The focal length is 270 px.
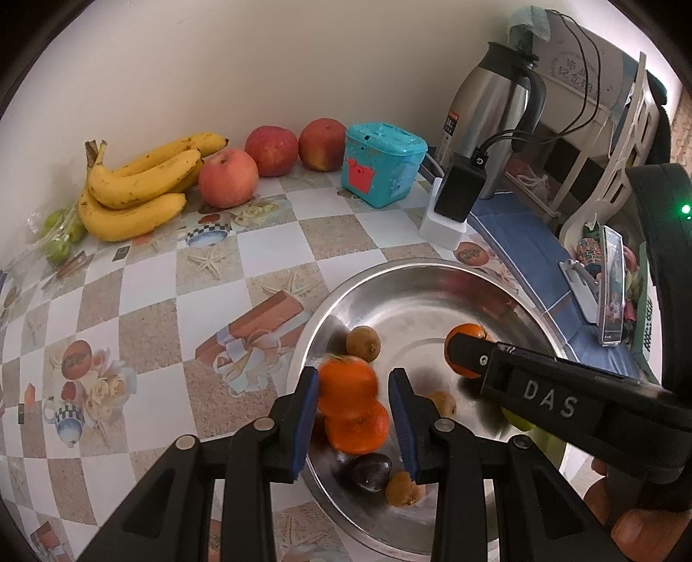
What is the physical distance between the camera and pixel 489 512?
4.93 inches

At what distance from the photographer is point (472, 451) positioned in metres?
0.06

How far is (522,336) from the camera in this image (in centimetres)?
21.1

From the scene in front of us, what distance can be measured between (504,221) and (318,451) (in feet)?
1.30

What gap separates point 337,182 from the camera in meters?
0.33

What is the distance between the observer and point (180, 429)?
0.14 meters

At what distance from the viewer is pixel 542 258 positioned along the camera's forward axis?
316mm

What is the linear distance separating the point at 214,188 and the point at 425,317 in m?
0.25

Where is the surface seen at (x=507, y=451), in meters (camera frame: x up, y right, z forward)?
(-0.047, 0.050, 0.063)

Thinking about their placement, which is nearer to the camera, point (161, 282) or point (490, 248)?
point (161, 282)

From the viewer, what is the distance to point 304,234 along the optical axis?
0.848ft

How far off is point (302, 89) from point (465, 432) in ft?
1.45

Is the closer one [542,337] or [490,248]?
[542,337]

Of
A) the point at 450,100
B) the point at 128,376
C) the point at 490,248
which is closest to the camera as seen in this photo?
the point at 128,376

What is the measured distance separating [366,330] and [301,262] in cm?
9.5

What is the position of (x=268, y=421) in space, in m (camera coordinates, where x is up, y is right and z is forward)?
(-0.039, -0.027, 0.080)

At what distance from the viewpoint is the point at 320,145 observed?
11.91 inches
